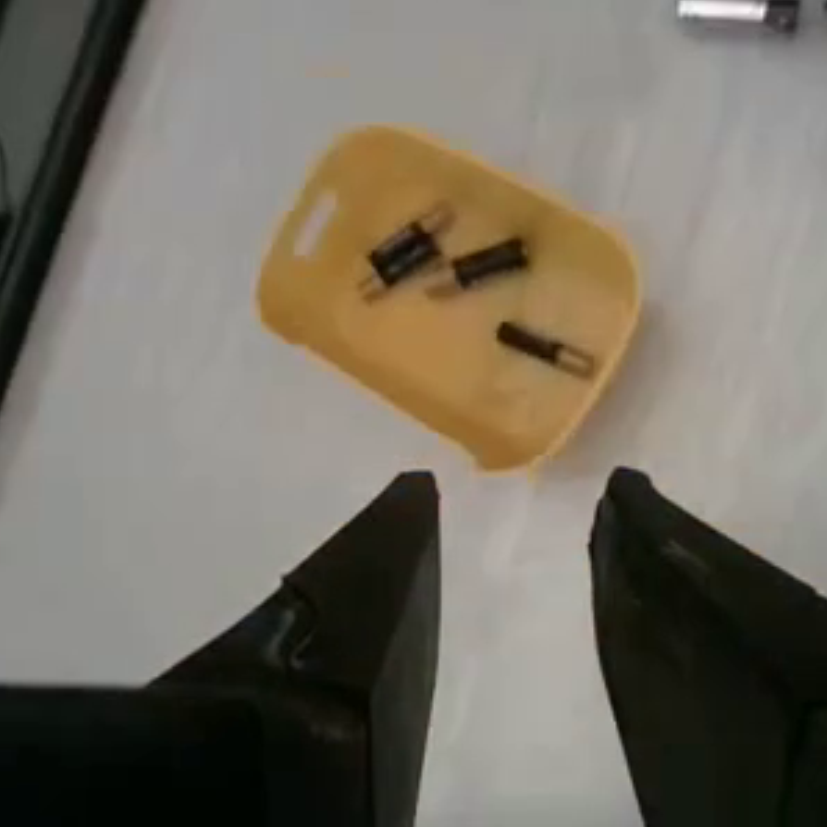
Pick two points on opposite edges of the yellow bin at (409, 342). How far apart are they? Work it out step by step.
True span ≈ 15.4 cm
Edge pixels: (298, 200), (605, 384)
Apparent span = √((605 − 298)² + (384 − 200)²) = 358 px
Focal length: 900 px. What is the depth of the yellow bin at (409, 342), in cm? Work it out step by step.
Distance = focal length × true span ÷ apparent span = 900 × 15.4 ÷ 358 = 38.7 cm
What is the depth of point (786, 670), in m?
0.060
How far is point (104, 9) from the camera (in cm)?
51.4
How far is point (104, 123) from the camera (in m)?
0.519
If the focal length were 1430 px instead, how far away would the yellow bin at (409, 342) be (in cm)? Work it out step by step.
Distance = focal length × true span ÷ apparent span = 1430 × 15.4 ÷ 358 = 61.5 cm
